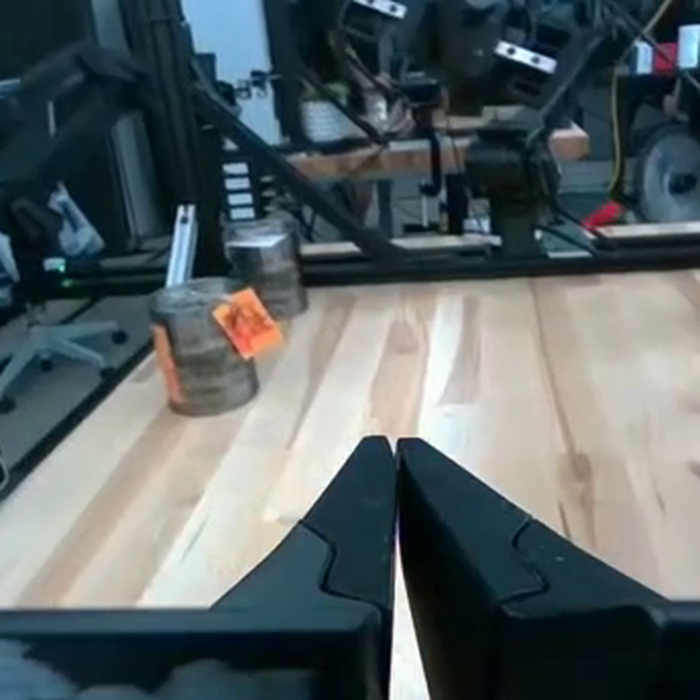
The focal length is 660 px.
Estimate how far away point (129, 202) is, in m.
3.75
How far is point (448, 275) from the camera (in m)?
0.75
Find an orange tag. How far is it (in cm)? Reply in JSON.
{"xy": [249, 324], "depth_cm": 50.9}
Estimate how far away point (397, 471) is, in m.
0.09
